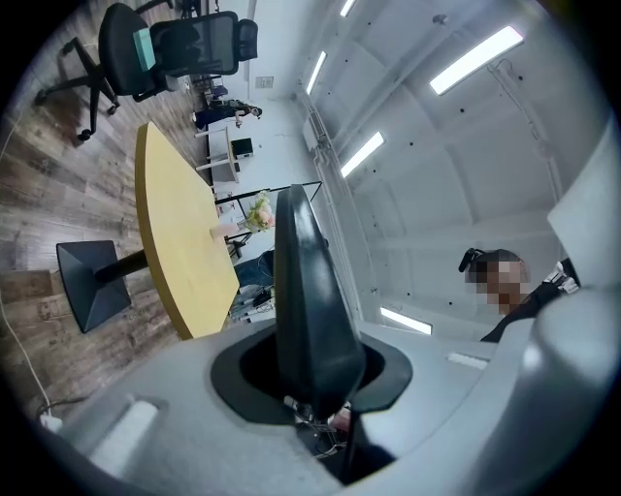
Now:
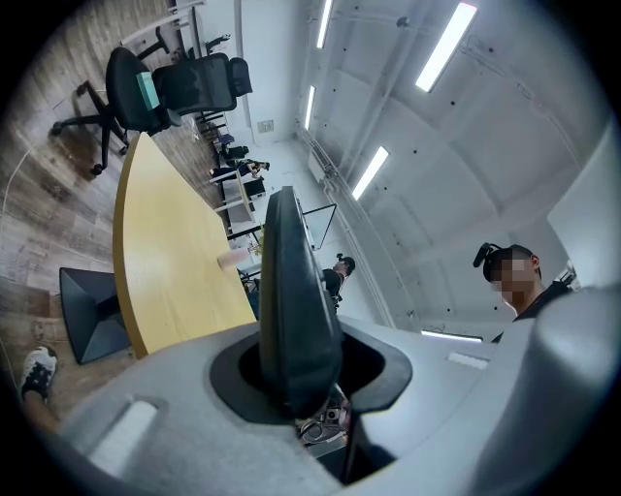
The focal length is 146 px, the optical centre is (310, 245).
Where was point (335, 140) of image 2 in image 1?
[335, 111]
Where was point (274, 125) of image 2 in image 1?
[273, 82]
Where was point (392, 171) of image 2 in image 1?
[384, 157]
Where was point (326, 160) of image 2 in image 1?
[322, 129]
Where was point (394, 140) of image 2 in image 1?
[394, 127]
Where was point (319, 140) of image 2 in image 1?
[319, 108]
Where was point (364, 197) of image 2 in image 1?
[352, 175]
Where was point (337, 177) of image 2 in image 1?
[329, 150]
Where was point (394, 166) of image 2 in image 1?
[388, 152]
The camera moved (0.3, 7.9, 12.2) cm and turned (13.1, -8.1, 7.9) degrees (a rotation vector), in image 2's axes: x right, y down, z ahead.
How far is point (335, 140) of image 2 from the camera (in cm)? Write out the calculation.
In image 1: (335, 111)
Lens distortion: too large to triangulate
Estimated depth ≈ 360.2 cm
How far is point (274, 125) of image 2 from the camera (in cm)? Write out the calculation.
In image 1: (273, 82)
Lens distortion: too large to triangulate
Estimated depth ≈ 408.6 cm
